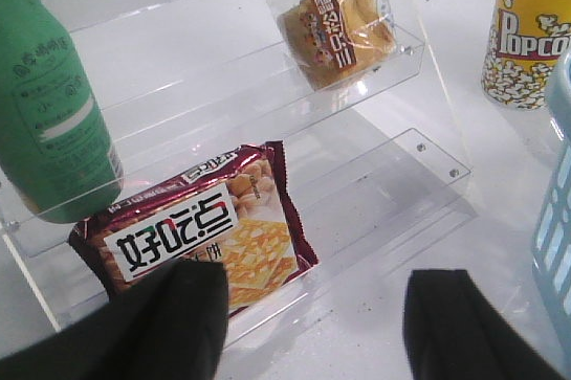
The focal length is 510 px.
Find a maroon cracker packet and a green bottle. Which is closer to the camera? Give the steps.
Maroon cracker packet: pixel (225, 211), depth ≈ 34.2 cm
Green bottle: pixel (48, 140), depth ≈ 29.1 cm
Comparison: 29.1 < 34.2
Closer: green bottle
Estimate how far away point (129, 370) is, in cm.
8.2
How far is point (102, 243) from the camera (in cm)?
30.3
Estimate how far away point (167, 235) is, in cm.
32.2
